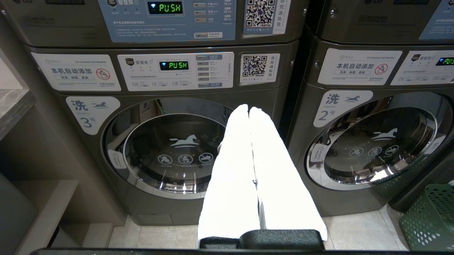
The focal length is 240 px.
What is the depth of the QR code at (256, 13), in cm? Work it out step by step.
Physical span ≈ 6.0 cm
Edge pixels: (246, 13), (273, 13)
Span in pixels = 273 − 246 = 27 px
Depth = focal length × physical span / span in pixels = 240 × 6.0 / 27 = 53.3 cm
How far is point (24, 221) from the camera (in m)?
0.793
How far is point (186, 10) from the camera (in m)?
0.489
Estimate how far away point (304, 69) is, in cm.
69.0
